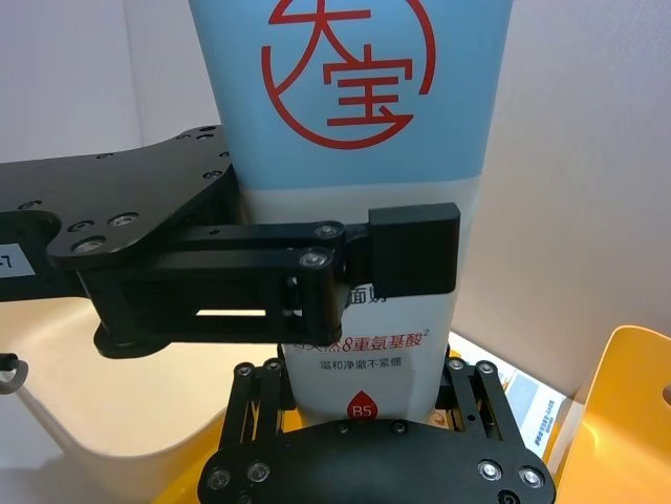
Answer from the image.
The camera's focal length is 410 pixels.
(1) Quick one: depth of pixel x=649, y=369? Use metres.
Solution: The camera is 0.351 metres from pixel x=649, y=369.
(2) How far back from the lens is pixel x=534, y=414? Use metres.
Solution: Close to 0.273 metres.
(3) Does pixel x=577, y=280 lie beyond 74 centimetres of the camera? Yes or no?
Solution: No.
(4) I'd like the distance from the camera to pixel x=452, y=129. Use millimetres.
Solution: Somewhere near 81 millimetres.
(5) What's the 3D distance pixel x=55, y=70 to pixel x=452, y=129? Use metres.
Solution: Just about 0.670 metres.
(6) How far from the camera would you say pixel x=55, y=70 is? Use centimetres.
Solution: I'd say 56.0 centimetres.
